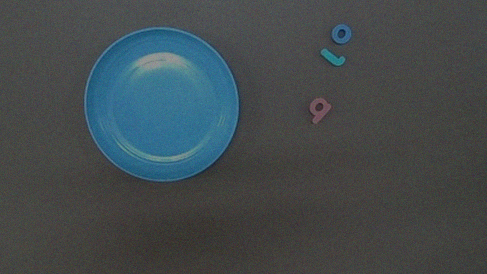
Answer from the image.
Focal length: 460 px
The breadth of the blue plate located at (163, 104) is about 20 centimetres.
